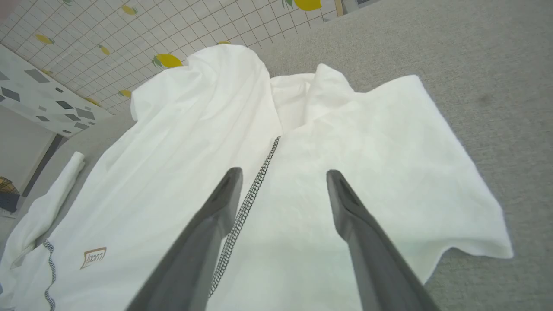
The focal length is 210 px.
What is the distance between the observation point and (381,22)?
0.827ft

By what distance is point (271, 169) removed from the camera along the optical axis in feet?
0.63

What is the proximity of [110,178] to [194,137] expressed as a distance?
136 millimetres

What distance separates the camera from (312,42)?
0.28 metres

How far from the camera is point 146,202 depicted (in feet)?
0.79

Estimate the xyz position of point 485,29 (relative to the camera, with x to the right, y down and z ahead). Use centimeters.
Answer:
(20.0, -11.9, 19.3)

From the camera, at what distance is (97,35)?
30.79 inches

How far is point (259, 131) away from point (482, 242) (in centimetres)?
19.0

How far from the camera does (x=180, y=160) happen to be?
250 mm

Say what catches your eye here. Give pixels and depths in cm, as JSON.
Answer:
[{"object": "back panel", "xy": [181, 26], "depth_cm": 75.7}]

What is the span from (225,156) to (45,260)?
0.29 m

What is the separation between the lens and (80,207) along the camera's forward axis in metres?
0.29

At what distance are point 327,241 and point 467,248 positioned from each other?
8.3 cm

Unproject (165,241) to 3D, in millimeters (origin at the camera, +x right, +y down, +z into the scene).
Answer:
(-109, 87, 207)

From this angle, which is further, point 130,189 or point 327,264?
point 130,189

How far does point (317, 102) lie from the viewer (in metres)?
0.20

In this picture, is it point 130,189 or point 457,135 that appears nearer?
point 457,135

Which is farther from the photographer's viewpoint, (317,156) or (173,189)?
(173,189)
